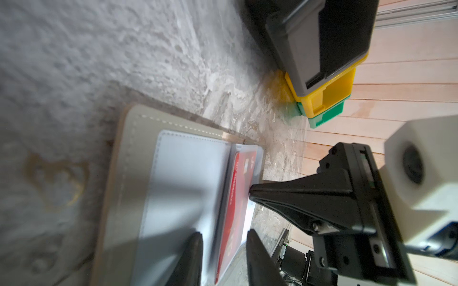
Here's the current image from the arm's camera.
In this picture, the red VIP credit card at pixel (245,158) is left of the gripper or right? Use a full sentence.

Measured against the claw, the red VIP credit card lies right.

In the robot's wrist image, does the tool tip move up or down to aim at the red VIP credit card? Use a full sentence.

Pointing the TCP at the red VIP credit card means moving it in the image up.

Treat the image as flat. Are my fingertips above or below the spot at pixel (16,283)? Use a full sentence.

In the image, the fingertips are above the spot at pixel (16,283).

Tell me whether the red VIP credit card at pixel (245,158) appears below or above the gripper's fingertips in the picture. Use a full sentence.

The red VIP credit card at pixel (245,158) appears above the gripper's fingertips in the picture.

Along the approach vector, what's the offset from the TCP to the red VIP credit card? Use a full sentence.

In the gripper's forward direction, the gap from the tips to the red VIP credit card measures 50 mm.

